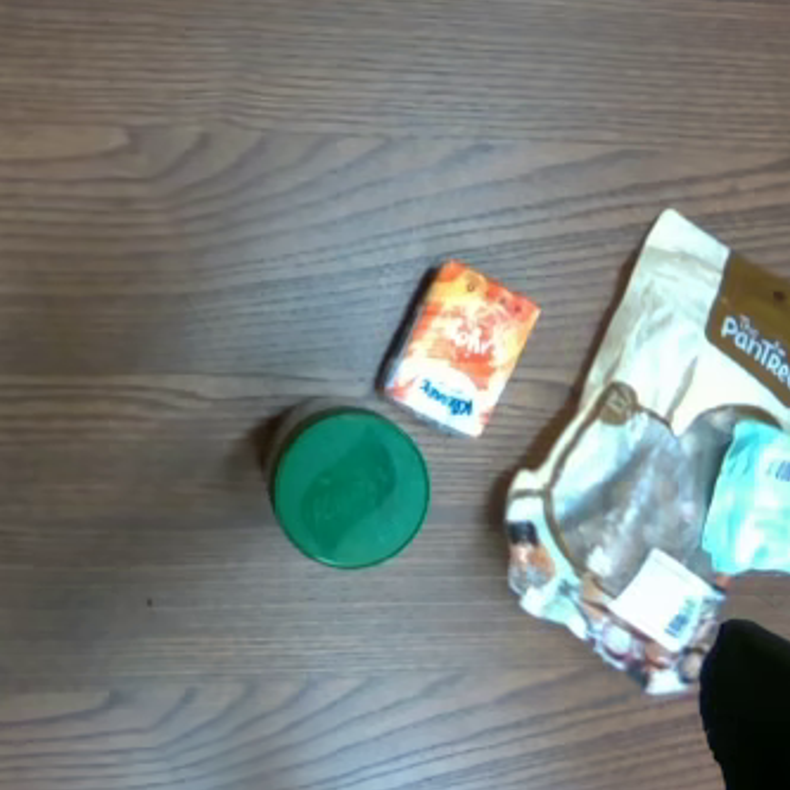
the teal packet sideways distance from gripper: Right by 0.238 m.
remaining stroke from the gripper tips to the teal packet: 0.271 m.
